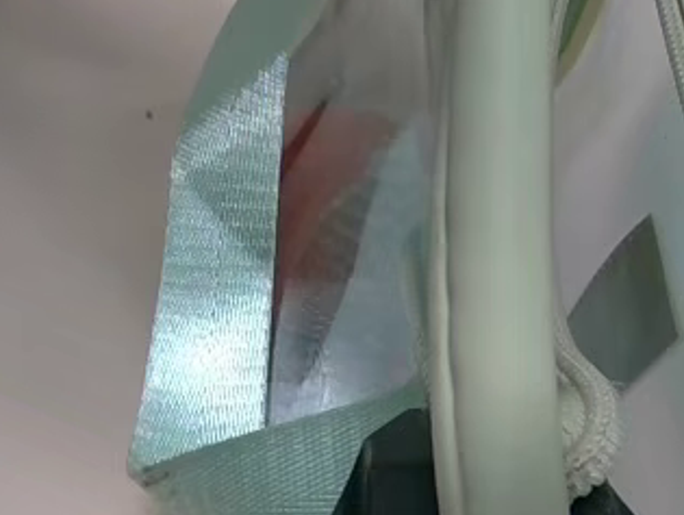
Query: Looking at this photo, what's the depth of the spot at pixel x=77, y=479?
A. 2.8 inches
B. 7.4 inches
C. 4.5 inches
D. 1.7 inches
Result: B
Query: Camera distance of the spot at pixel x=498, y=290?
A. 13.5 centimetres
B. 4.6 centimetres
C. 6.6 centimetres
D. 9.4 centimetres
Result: C
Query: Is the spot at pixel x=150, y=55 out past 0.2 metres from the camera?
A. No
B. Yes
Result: B
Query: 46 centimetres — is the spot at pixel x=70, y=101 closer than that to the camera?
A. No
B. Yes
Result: B
